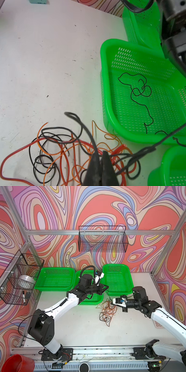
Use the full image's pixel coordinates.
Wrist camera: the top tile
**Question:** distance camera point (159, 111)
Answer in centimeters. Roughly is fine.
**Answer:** 44 centimeters

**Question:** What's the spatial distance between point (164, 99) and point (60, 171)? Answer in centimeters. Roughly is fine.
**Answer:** 38 centimeters

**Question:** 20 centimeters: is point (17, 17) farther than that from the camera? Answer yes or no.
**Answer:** yes

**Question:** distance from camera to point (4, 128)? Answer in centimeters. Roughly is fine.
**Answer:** 28 centimeters

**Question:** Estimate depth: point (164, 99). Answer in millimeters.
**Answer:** 468 millimeters

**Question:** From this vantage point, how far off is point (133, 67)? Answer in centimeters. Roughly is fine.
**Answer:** 45 centimeters

